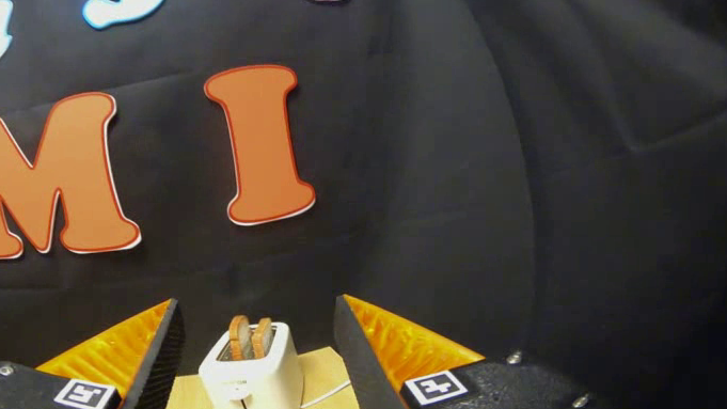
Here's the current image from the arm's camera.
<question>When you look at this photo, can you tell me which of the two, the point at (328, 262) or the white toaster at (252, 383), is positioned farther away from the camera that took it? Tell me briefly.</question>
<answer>The point at (328, 262) is the more distant one.</answer>
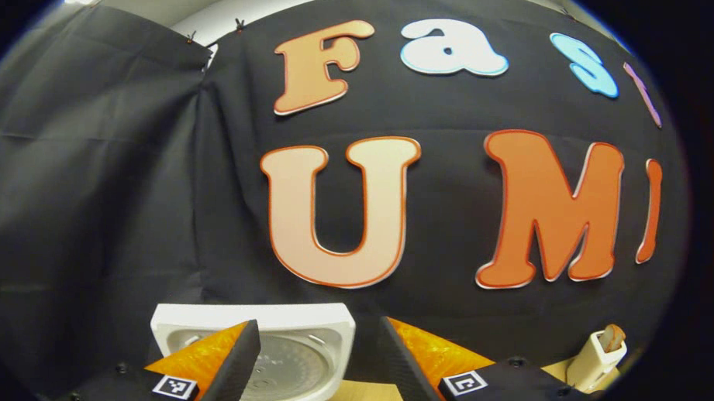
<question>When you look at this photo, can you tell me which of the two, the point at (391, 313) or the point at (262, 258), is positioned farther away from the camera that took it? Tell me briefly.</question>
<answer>The point at (262, 258) is the more distant one.</answer>
